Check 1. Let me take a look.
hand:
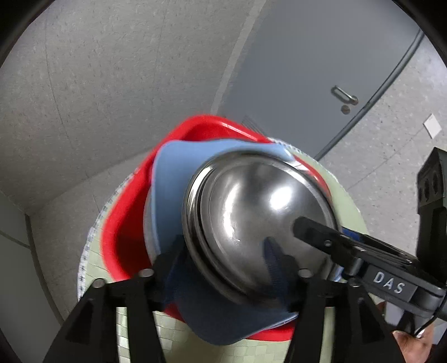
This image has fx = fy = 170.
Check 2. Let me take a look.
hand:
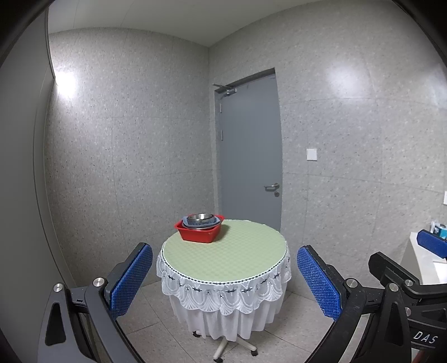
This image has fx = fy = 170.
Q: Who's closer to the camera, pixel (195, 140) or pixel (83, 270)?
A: Pixel (83, 270)
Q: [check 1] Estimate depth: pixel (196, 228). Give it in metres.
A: About 0.110 m
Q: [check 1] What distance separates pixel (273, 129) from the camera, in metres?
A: About 0.832 m
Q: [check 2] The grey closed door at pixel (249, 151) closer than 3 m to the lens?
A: Yes
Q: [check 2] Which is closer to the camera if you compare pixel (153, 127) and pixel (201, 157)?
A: Pixel (153, 127)
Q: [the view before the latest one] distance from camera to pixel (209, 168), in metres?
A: About 0.132 m
